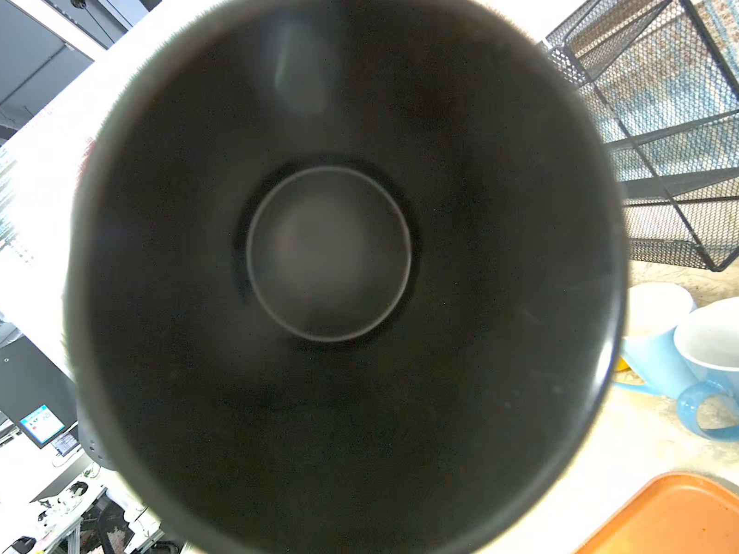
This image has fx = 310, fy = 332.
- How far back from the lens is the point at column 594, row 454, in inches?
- It's about 14.9 inches away.
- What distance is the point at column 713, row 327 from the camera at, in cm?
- It's roughly 31.0 centimetres from the lens.
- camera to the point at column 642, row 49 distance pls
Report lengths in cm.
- Approximately 40.9 centimetres.
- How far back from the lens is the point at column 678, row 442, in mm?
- The depth is 336 millimetres.
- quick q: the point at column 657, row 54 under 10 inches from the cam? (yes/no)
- No
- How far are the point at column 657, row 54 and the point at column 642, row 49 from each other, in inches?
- Close to 0.7 inches.
